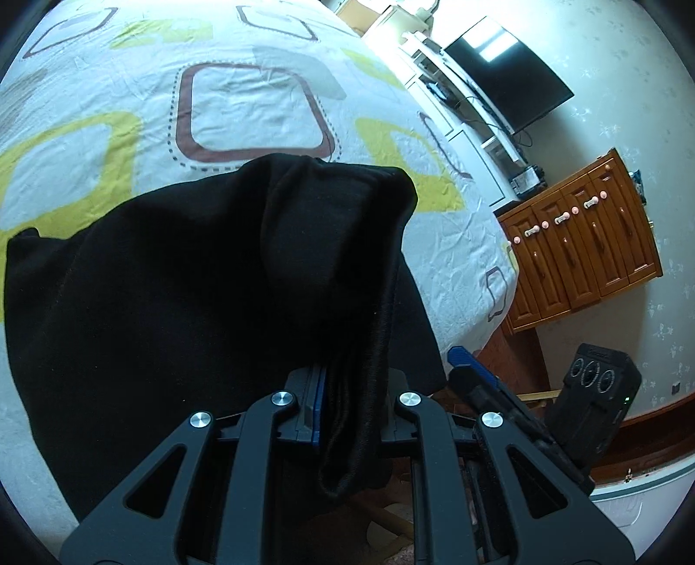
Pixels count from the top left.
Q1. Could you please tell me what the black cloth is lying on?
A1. On a patterned bed sheet

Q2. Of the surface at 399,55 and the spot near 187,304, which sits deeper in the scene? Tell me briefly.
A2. The surface at 399,55, I'd say.

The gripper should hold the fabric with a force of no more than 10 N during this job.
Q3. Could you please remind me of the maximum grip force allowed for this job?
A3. The maximum grip force allowed is 10 N.

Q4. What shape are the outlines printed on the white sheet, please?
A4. They are squarish or rectangular outlines with rounded corners.

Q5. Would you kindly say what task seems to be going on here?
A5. The gripper seems to be handling or folding a piece of black fabric.

